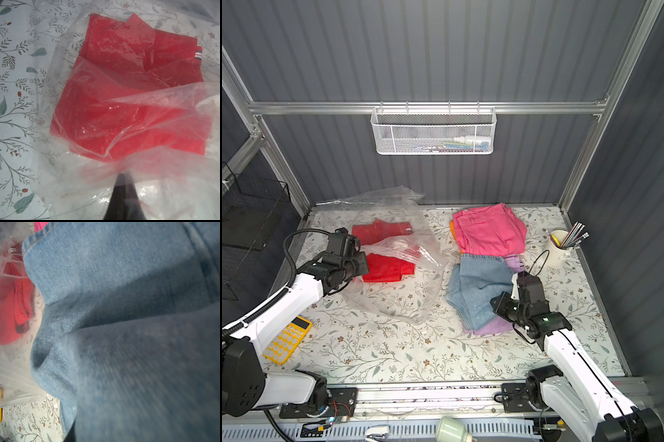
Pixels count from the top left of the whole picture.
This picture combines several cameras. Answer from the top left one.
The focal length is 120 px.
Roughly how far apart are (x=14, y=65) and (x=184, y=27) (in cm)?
40.0

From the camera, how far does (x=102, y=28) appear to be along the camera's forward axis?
0.255m

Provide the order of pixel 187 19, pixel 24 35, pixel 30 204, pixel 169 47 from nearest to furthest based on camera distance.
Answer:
pixel 30 204
pixel 169 47
pixel 24 35
pixel 187 19

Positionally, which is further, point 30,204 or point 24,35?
point 24,35

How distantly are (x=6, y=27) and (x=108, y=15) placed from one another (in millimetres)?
219

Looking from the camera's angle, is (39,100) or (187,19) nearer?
(39,100)

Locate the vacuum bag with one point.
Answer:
(185,176)

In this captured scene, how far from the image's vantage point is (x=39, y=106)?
0.797 feet

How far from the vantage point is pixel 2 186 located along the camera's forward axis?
0.212m

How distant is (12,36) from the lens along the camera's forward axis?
0.274m

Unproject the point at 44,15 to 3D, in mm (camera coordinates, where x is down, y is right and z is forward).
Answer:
(-196, -143, 290)

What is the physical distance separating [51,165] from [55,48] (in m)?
0.216

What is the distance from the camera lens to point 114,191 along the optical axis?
75mm

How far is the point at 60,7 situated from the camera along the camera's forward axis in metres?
0.297

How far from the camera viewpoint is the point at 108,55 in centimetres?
23.1

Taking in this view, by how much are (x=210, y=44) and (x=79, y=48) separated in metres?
0.331

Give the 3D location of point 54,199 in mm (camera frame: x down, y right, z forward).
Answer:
(134, -88, 208)

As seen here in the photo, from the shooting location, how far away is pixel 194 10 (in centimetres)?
31.7
